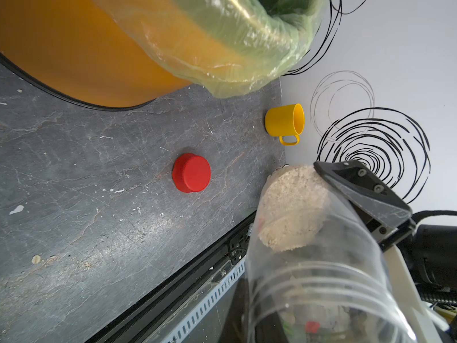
**Judging sizes from this photo as if everything were the same distance away, would you underestimate or overestimate the size of the yellow cup at pixel (x=284, y=119) relative to the red cap at pixel (x=192, y=168)?
[A] overestimate [B] underestimate**
B

**After a horizontal flip of the image, would the red cap at pixel (x=192, y=168) sit on the right side of the yellow cup at pixel (x=284, y=119)?
[A] yes [B] no**
A

**Does moving the yellow cup at pixel (x=284, y=119) a short way to the left in the image take it farther from the red cap at pixel (x=192, y=168)?
[A] yes [B] no**
B

**If the yellow cup at pixel (x=284, y=119) and the red cap at pixel (x=192, y=168) were lined up directly in front of the lens without changing how far each is from it, which would stay fully visible, the yellow cup at pixel (x=284, y=119) or the red cap at pixel (x=192, y=168)?
[A] the red cap [B] the yellow cup**
A

